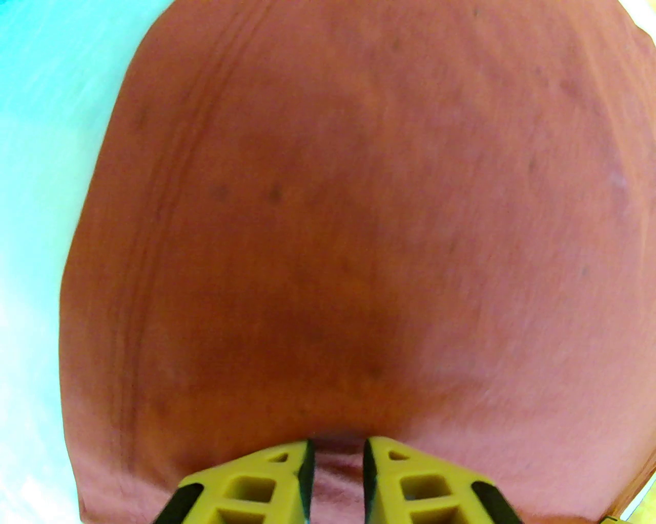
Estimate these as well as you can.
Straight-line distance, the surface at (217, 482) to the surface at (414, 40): 11.9 cm.
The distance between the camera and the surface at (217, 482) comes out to 6.1 cm.
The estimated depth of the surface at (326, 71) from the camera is 7.4 cm.
